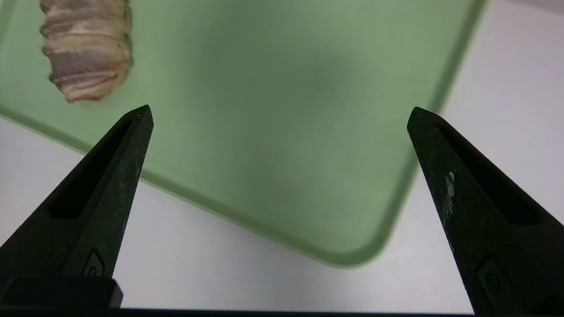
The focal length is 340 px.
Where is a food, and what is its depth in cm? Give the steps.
Pixel: (85, 29)
Edge pixels: (44, 24), (129, 22)
Size in pixels = sqrt((129 - 44)^2 + (24 - 22)^2) = 85 px
True size: about 6.4 cm
Distance = focal length * true size / size in pixels = 340 * 6.4 / 85 = 25.6 cm
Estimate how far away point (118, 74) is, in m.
0.269
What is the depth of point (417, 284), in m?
0.247
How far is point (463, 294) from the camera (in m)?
0.241
